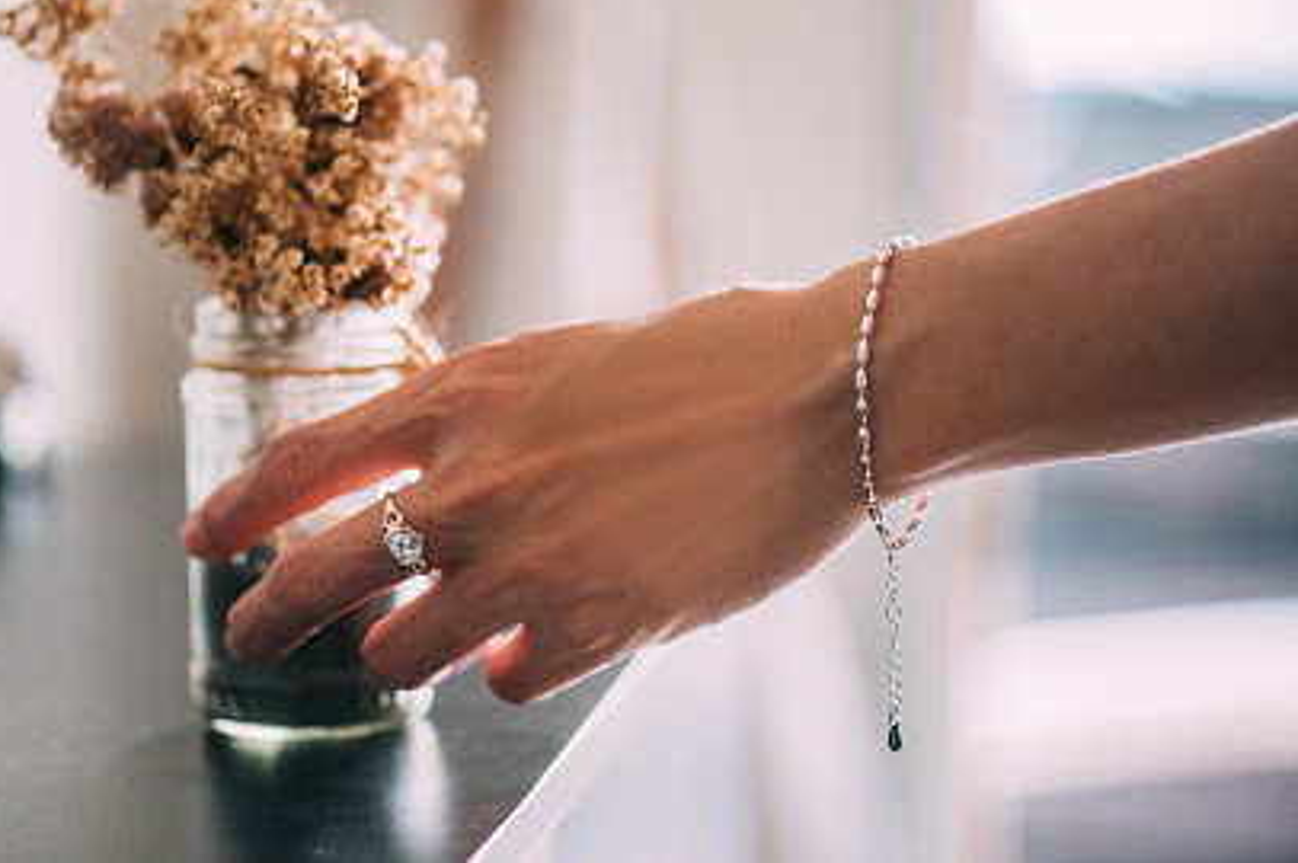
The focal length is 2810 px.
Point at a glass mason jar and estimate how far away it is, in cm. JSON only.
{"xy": [225, 439], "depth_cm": 68.6}
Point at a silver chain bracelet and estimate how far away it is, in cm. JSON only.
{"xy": [880, 516], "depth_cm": 64.1}
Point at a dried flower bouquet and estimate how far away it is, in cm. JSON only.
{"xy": [254, 119], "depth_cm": 64.1}
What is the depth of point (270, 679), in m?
0.668
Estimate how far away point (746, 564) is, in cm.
63.5
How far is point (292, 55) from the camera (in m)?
0.656
